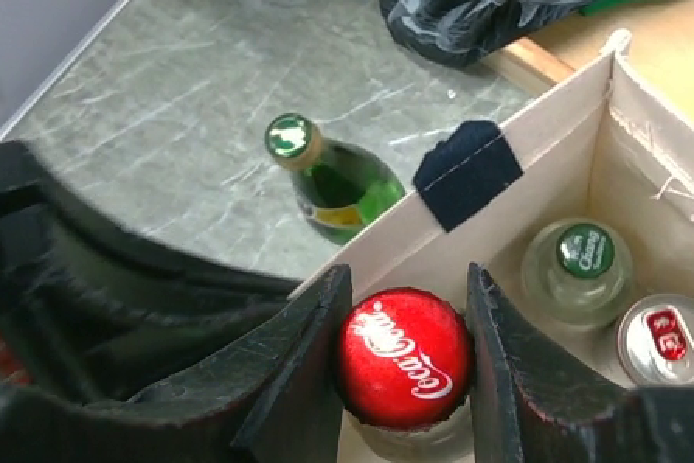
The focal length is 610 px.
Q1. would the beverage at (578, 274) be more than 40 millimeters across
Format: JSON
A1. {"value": true}

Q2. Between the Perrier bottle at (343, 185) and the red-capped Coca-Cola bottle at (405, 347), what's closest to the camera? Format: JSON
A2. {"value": "red-capped Coca-Cola bottle"}

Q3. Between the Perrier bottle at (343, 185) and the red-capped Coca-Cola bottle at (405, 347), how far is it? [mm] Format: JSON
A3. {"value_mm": 256}

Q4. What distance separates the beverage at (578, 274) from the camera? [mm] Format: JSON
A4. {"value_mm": 288}

